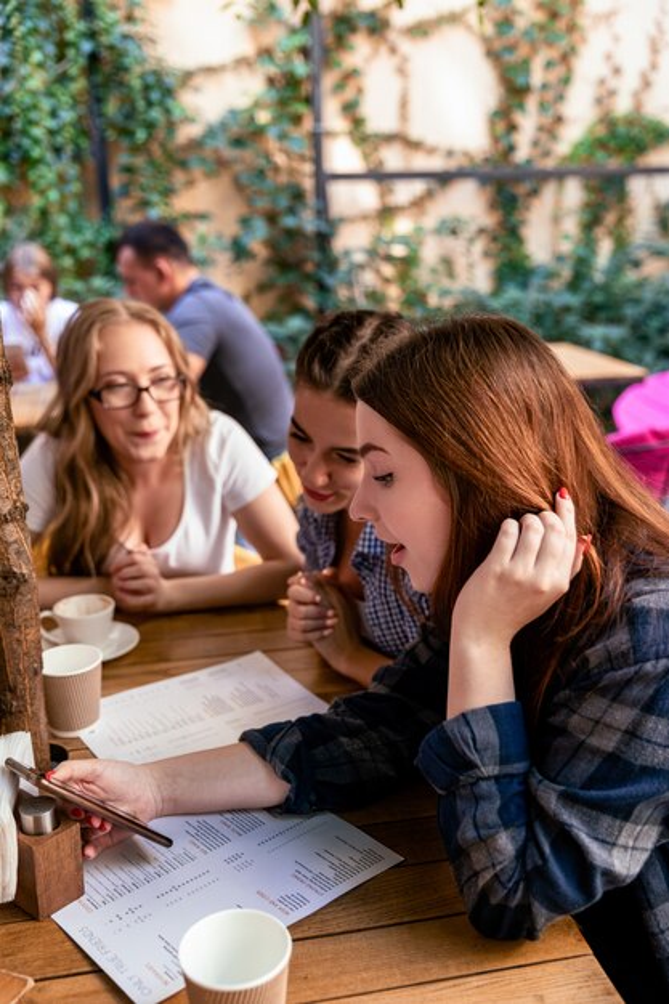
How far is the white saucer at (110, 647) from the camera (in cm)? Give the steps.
Endpoints: (42, 647), (140, 639)
Physical size ≈ 16.5 cm
Apparent size = √((140 - 42)² + (647 - 639)²) = 98 px
Focal length ≈ 960 px
Distance from the camera = focal length · physical size / apparent size = 960 · 16.5 / 98 = 161.6 cm
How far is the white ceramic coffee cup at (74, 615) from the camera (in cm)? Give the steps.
Endpoints: (42, 618), (114, 618)
Physical size ≈ 11.9 cm
Apparent size = 114 - 42 = 72 px
Distance from the camera = focal length · physical size / apparent size = 960 · 11.9 / 72 = 158.7 cm
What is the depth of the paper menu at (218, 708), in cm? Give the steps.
Endpoints: (86, 746), (300, 683)
Physical size ≈ 33.0 cm
Apparent size = √((300 - 86)² + (746 - 683)²) = 223 px
Distance from the camera = focal length · physical size / apparent size = 960 · 33.0 / 223 = 142.1 cm
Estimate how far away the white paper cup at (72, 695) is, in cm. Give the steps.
Endpoints: (71, 644), (74, 736)
Physical size ≈ 12.9 cm
Apparent size = √((74 - 71)² + (736 - 644)²) = 92 px
Distance from the camera = focal length · physical size / apparent size = 960 · 12.9 / 92 = 134.6 cm
